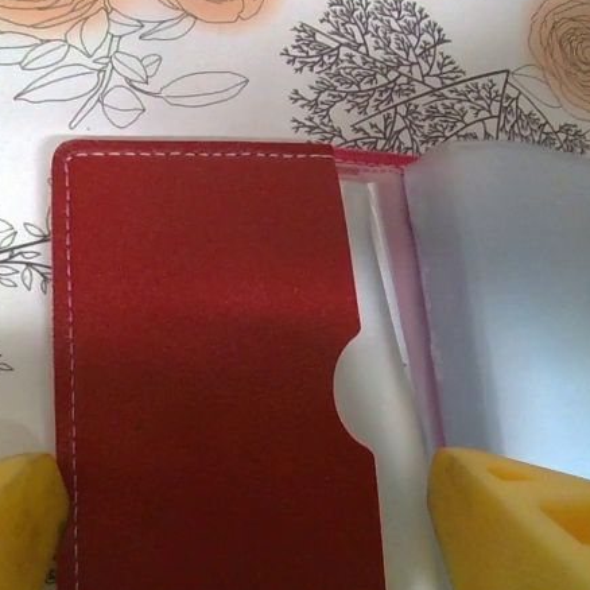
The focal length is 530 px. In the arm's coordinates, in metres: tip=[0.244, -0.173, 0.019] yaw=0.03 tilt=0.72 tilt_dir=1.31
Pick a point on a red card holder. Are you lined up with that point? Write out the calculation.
Red card holder: pixel (222, 486)
Going straight down, the gripper lands at: (242, 474)
Offset right in the image ≈ -0.003 m
Offset up in the image ≈ -0.002 m
Image right, in the arm's axes = (cos(yaw), sin(yaw)) = (cos(0.03), sin(0.03)) = (1.000, 0.030)
Image up, in the arm's axes = (-sin(yaw), cos(yaw)) = (-0.030, 1.000)
Move = offset right · image right + offset up · image up = -0.003 · (1.000, 0.030) + (-0.002) · (-0.030, 1.000) = (-0.003, -0.002) m
New position = tip + move = (0.244, -0.173) + (-0.003, -0.002) = (0.241, -0.175) m
Distance to move = √((-0.003)² + (-0.002)²) = 0.004 m
Lined up (within 0.02 m)? 0.004 < 0.02, so yes
